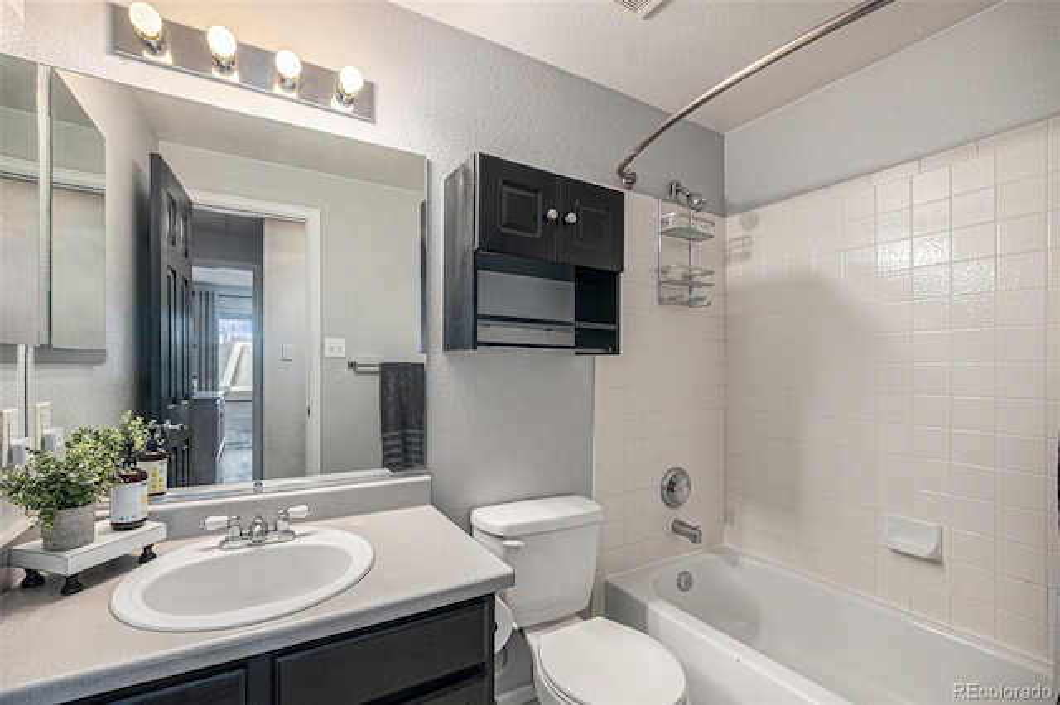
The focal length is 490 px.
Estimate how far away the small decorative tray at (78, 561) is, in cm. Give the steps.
Edge pixels: (11, 566), (162, 522)
Physical size ≈ 31.0 cm
Size in pixels = √((162 - 11)² + (566 - 522)²) = 157 px
Distance = focal length × physical size / size in pixels = 490 × 31.0 / 157 = 96.8 cm
